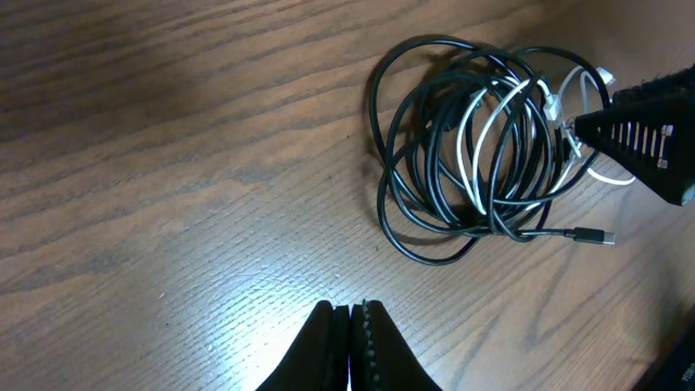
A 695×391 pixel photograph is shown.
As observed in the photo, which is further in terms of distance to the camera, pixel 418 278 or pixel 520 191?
pixel 520 191

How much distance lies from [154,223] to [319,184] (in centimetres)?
9.1

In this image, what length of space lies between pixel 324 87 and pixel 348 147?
0.126 feet

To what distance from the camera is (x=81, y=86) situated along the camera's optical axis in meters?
0.16

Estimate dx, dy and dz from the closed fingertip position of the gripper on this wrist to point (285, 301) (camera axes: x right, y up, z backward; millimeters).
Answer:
(-38, -29, -113)

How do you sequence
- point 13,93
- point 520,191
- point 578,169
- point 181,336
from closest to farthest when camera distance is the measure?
point 13,93
point 181,336
point 520,191
point 578,169

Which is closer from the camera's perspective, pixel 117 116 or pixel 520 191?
pixel 117 116

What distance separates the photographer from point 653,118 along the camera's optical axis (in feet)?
0.67

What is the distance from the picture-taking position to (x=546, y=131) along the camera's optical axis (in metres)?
0.27

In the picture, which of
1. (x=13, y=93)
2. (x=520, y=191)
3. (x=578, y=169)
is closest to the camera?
(x=13, y=93)

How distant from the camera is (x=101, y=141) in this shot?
168 millimetres

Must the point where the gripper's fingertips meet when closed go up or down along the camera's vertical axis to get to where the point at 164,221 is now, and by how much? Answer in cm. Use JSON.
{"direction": "up", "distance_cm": 2.1}

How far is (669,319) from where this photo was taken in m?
0.39

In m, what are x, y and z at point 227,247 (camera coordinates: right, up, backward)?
(-0.067, -0.028, -0.194)

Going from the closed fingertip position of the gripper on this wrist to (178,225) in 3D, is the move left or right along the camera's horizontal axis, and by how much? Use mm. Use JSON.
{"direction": "left", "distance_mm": 89}

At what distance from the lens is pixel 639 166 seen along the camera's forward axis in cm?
22.0

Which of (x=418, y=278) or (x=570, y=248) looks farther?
(x=570, y=248)

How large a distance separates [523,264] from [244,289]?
0.728ft

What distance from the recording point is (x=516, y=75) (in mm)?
256

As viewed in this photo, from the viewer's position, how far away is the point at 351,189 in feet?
0.73

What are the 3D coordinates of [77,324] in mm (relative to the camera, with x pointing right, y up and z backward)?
(-131, -62, -167)

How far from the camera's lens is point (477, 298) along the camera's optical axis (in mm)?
270

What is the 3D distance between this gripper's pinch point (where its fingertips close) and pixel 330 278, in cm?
12.6

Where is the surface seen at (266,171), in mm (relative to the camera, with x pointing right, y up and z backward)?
(-47, 14, -200)

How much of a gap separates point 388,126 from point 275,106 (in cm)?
7.4

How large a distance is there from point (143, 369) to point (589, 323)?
365mm

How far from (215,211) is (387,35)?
15.2 centimetres
